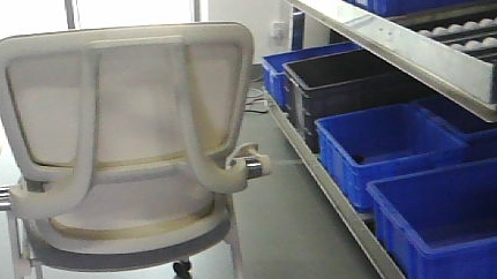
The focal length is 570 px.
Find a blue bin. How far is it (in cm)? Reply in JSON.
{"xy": [389, 141], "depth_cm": 195.0}
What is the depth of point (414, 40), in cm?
125.9
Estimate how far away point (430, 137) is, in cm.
177.3
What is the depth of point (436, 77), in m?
1.185
